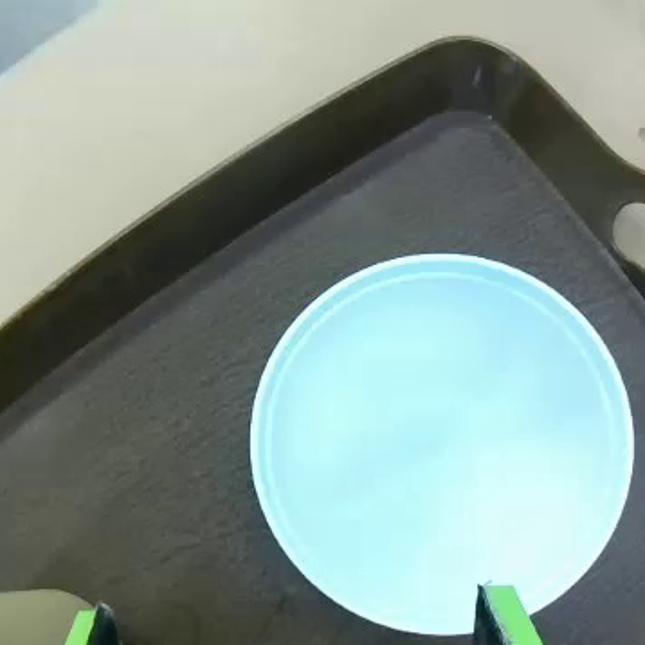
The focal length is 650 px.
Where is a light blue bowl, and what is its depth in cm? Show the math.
Position in the image: (444, 436)
Edges: (251, 444), (631, 444)
Apparent size = 631 - 251 = 380 px
True size: about 11.3 cm
Distance from the camera = focal length * true size / apparent size = 650 * 11.3 / 380 = 19.3 cm
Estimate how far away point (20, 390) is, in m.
0.248
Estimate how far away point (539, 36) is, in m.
0.272
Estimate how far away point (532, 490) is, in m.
0.184
